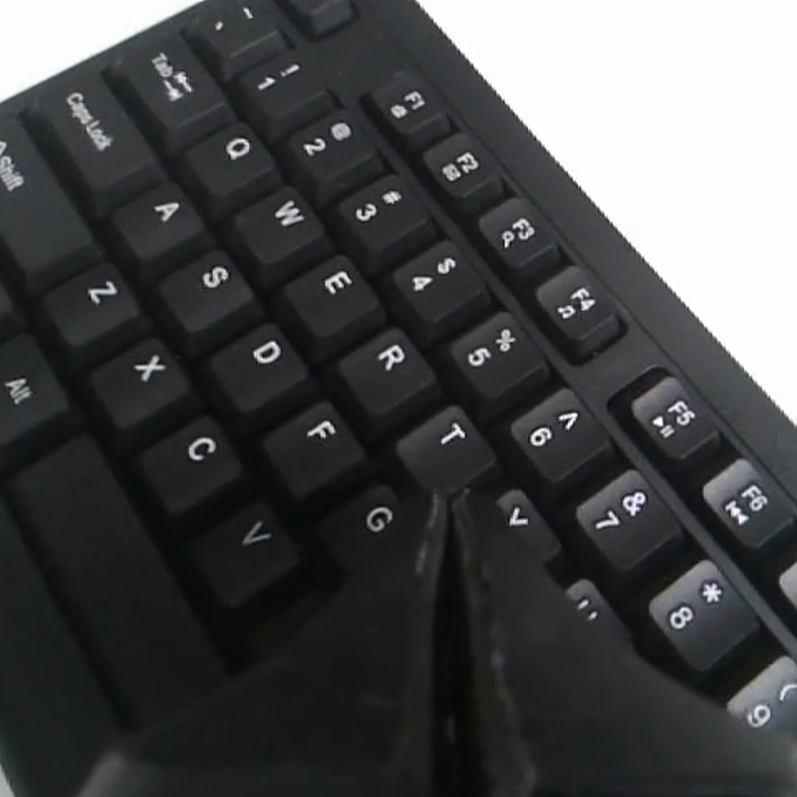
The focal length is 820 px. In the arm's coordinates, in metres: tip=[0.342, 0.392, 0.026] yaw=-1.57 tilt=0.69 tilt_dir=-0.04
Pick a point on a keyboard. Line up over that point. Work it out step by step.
Keyboard: at (251, 281)
Where the gripper would land: (439, 603)
Gap right in the picture ≈ -0.037 m
Gap up in the picture ≈ 0.060 m
Picture right, in the arm's axes = (cos(yaw), sin(yaw)) = (cos(-1.57), sin(-1.57)) = (0.001, -1.000)
Picture up, in the arm's axes = (-sin(yaw), cos(yaw)) = (1.000, 0.001)
Move = gap right × picture right + gap up × picture up = -0.037 × (0.001, -1.000) + 0.060 × (1.000, 0.001) = (0.060, 0.037) m
Goal = tip + move = (0.342, 0.392) + (0.060, 0.037) = (0.402, 0.429) m
Distance to move = √(0.060² + 0.037²) = 0.070 m
Lined up to begin with (within 0.02 m)? 0.070 ≥ 0.02, so no
